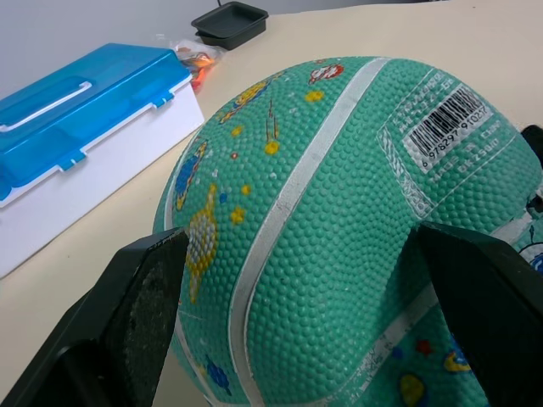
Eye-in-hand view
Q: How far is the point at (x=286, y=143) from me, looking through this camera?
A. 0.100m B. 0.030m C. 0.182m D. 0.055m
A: A
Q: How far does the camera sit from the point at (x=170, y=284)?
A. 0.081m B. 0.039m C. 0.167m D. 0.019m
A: A
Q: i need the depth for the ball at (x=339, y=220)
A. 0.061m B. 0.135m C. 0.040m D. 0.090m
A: D
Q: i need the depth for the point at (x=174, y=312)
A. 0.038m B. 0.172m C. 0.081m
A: C
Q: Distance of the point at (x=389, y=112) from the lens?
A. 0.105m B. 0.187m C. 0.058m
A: A
